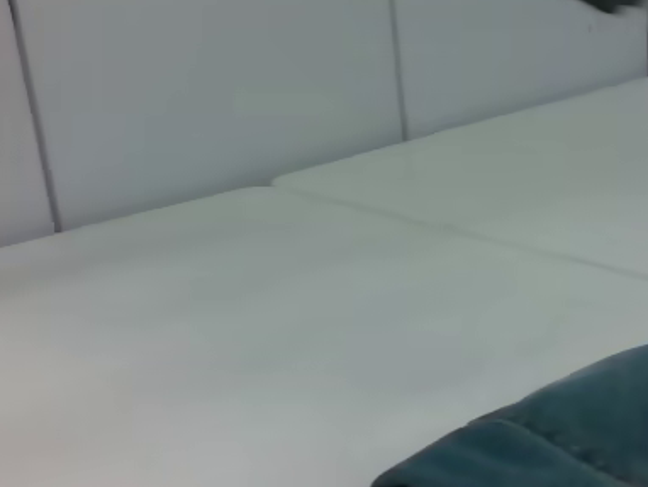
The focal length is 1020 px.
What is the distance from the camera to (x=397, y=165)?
100.5 cm

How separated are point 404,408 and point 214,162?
1.763ft

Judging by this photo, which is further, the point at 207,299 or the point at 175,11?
the point at 175,11

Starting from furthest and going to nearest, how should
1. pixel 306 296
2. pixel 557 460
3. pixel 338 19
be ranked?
pixel 338 19 > pixel 306 296 > pixel 557 460

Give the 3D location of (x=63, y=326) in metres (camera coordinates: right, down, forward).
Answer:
(-0.165, 0.052, 0.666)

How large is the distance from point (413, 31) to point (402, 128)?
10.3 cm

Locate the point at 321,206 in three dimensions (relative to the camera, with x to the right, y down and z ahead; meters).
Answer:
(-0.002, -0.032, 0.887)

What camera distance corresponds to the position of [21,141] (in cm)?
88.7

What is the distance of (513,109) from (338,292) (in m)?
0.582

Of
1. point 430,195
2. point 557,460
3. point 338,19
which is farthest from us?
point 338,19

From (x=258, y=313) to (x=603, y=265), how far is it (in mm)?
220

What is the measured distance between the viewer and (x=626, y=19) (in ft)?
4.056

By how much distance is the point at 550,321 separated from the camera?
1.875 feet

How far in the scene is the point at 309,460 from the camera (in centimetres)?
45.4

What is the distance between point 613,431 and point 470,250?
0.328m

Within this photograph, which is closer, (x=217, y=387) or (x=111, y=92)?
(x=217, y=387)

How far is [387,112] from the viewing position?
42.52 inches

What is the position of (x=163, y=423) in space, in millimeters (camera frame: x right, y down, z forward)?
(-78, 87, 510)

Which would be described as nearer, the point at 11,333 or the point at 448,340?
the point at 448,340

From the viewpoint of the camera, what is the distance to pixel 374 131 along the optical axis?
3.530ft

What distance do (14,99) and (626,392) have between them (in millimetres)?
623

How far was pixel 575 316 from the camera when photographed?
22.52 inches

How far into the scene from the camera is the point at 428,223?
79.3cm
